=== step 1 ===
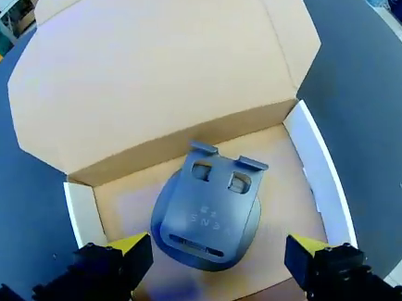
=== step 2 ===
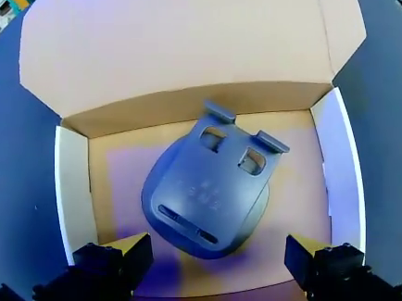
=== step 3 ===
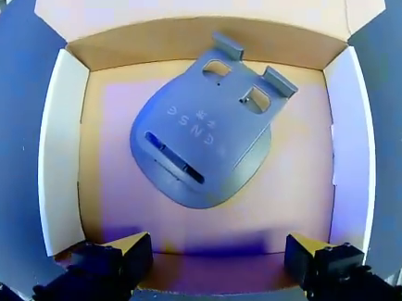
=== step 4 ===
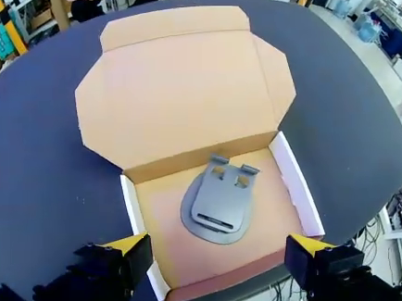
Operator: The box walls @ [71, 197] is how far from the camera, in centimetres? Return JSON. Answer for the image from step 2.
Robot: {"value_cm": 11.8}
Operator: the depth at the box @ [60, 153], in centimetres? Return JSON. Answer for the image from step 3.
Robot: {"value_cm": 11.0}
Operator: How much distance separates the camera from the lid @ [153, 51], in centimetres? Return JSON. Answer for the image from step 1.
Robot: {"value_cm": 11.3}
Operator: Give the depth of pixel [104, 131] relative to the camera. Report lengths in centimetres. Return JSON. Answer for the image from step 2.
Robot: {"value_cm": 13.6}
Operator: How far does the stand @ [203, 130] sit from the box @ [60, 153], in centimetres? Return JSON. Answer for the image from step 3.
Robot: {"value_cm": 10.1}
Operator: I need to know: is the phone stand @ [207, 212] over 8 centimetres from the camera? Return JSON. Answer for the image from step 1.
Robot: {"value": true}
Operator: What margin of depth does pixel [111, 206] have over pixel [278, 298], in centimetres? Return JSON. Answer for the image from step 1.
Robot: {"value_cm": 4.5}
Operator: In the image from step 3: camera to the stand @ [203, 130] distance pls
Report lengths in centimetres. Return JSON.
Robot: {"value_cm": 9.5}
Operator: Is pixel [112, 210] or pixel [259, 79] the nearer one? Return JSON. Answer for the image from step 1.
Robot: {"value": "pixel [259, 79]"}
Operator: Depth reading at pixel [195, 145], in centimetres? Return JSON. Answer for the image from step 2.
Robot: {"value_cm": 11.5}
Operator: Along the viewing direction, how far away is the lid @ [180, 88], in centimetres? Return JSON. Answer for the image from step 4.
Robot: {"value_cm": 20.7}
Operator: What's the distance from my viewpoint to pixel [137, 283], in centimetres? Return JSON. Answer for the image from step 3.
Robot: {"value_cm": 7.8}
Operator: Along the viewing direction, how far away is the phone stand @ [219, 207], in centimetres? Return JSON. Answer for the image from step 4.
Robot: {"value_cm": 20.6}
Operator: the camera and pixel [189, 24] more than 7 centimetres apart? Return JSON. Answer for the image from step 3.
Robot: {"value": true}
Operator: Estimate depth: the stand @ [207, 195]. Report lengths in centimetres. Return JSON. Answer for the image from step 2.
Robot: {"value_cm": 10.8}
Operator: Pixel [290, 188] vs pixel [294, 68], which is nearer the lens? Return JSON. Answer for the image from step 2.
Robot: {"value": "pixel [294, 68]"}
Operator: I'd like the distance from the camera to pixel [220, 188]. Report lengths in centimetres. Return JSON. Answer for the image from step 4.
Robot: {"value_cm": 21.5}
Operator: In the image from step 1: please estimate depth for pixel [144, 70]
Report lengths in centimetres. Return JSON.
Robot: {"value_cm": 11.5}
